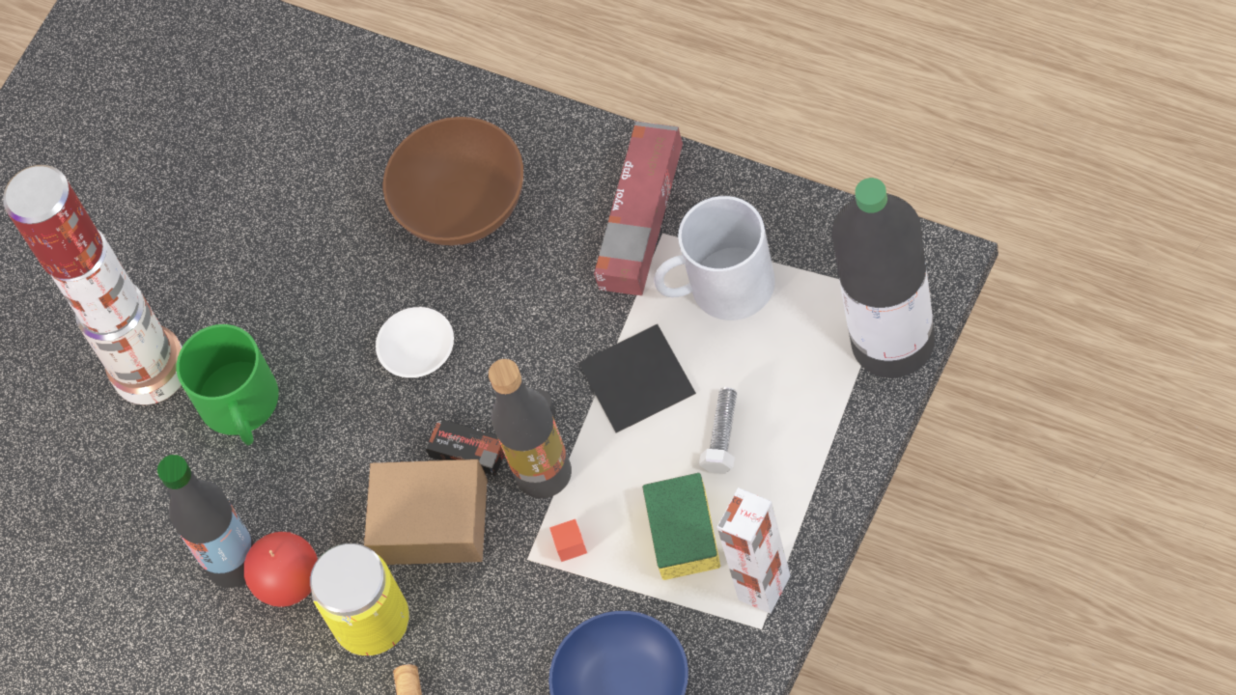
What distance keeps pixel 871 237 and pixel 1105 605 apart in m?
1.023

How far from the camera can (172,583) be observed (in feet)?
10.426

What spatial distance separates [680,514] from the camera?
3.085 meters

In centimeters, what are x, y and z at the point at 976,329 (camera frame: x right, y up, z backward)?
(47.2, 2.4, -399.7)

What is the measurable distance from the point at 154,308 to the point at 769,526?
0.798 m

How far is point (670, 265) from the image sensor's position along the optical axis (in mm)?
3158

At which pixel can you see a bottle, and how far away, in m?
[206, 522], 3.037 m

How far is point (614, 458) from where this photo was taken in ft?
10.392

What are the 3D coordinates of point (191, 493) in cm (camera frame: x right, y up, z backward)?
(-42.2, -14.5, -300.3)

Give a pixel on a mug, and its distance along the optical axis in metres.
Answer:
[722, 259], 3.253 metres

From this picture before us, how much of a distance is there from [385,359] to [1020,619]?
3.247 feet

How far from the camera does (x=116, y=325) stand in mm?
3148

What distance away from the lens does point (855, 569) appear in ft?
12.683

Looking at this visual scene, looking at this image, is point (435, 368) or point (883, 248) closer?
point (883, 248)

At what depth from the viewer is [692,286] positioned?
320.0cm

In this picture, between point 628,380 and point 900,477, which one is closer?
point 628,380

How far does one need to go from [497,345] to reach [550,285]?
8.9cm

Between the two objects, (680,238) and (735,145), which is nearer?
(680,238)

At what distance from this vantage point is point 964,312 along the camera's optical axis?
3.188 metres
